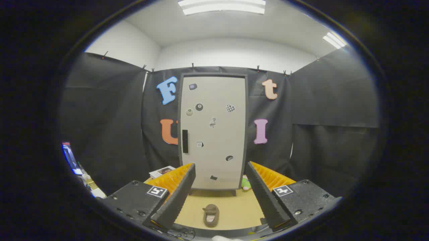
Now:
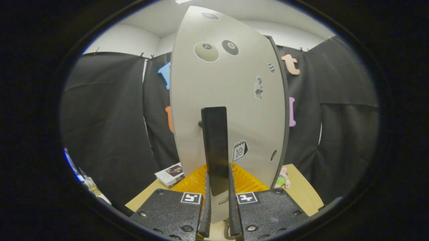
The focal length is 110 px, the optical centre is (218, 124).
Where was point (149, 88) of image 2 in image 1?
[148, 100]
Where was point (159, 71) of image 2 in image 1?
[158, 86]
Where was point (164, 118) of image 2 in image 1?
[158, 129]
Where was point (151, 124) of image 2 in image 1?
[146, 131]
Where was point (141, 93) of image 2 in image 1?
[141, 104]
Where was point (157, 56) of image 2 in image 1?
[157, 71]
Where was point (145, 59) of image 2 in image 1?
[146, 71]
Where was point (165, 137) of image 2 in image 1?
[158, 144]
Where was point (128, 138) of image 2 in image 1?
[127, 141]
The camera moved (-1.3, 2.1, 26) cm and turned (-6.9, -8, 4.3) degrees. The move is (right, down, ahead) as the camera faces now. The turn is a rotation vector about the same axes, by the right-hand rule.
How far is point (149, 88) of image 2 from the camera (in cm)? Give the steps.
Same point in image 1: (148, 100)
Lens distortion: too large to triangulate
Estimated depth ~ 89.1 cm
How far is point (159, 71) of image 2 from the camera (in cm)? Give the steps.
Same point in image 1: (158, 86)
Lens distortion: too large to triangulate
Estimated depth ~ 86.9 cm
